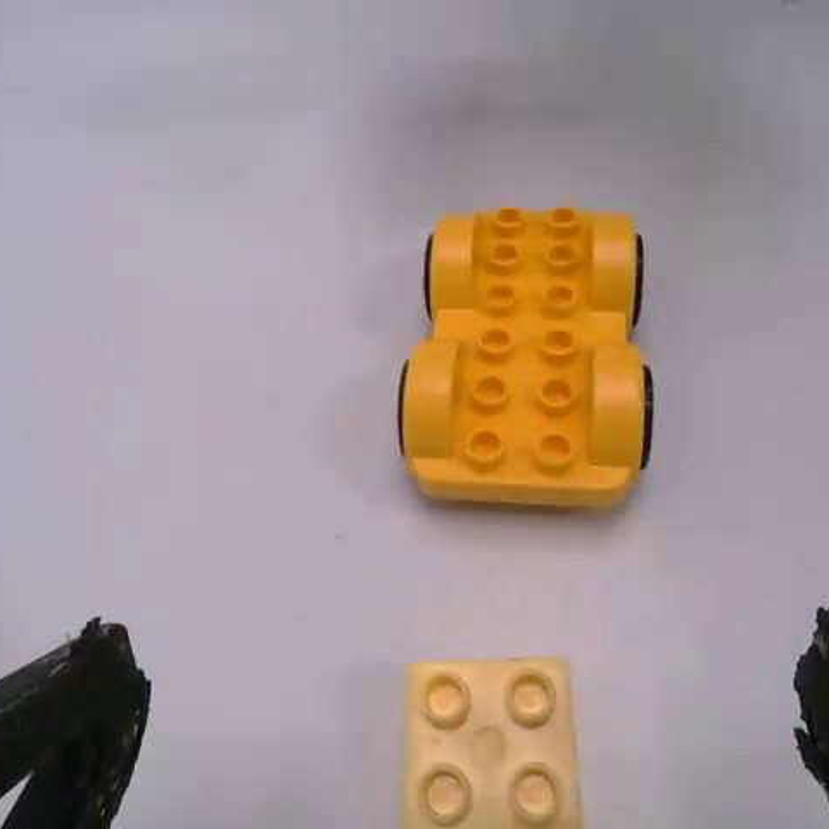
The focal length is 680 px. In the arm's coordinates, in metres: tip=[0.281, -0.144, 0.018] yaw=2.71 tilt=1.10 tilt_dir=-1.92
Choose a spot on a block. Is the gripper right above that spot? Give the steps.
Block: at (491, 748)
Going straight down, the gripper lands at: (493, 722)
Error right in the image ≈ 0.000 m
Error up in the image ≈ -0.004 m
Image right, in the arm's axes = (cos(yaw), sin(yaw)) = (cos(2.71), sin(2.71)) = (-0.908, 0.418)
Image up, in the arm's axes = (-sin(yaw), cos(yaw)) = (-0.418, -0.908)
Move = error right · image right + error up · image up = 0.000 · (-0.908, 0.418) + (-0.004) · (-0.418, -0.908) = (0.002, 0.004) m
Target = tip + move = (0.281, -0.144) + (0.002, 0.004) = (0.283, -0.140) m
Length of the move = √(0.002² + 0.004²) = 0.004 m
Lined up (within 0.02 m)? 0.004 < 0.02, so yes
